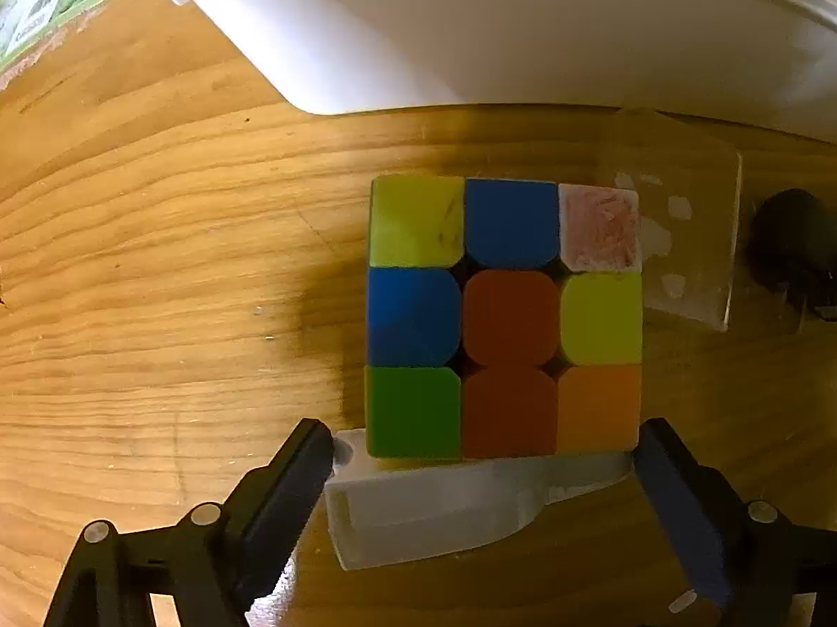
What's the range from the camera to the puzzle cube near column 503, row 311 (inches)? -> Estimated at 3.1 inches.
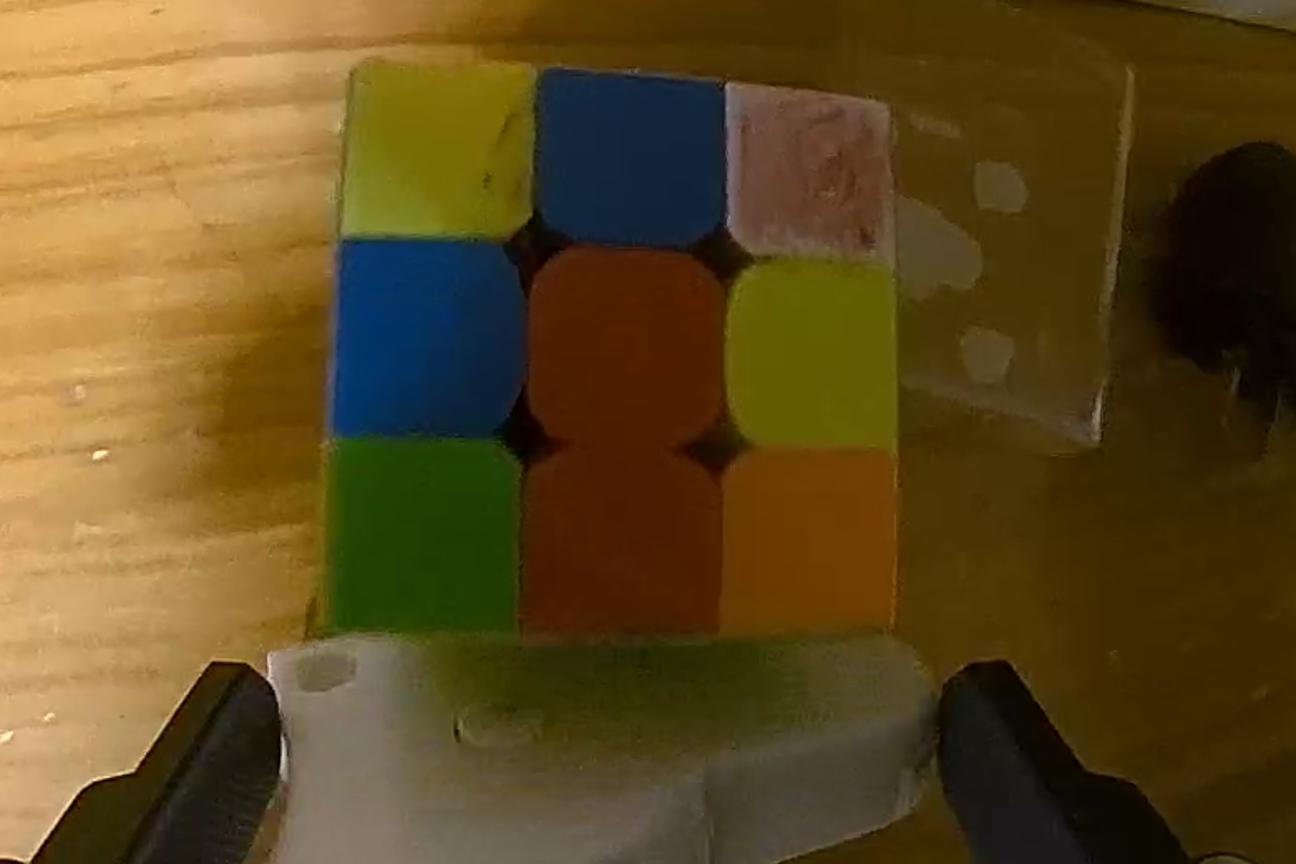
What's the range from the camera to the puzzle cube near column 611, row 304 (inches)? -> Estimated at 3.6 inches.
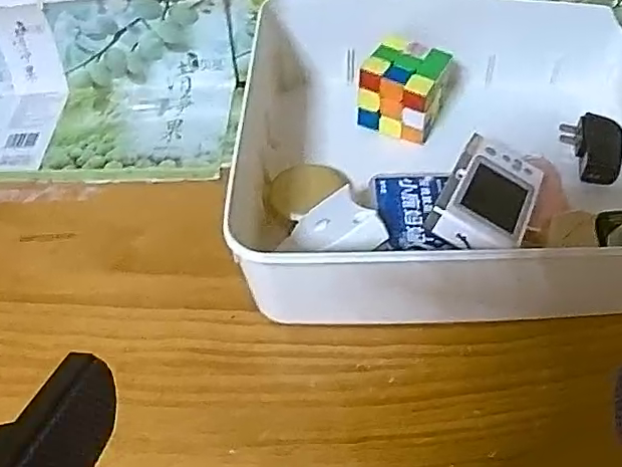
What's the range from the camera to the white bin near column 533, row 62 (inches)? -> Estimated at 19.8 inches.
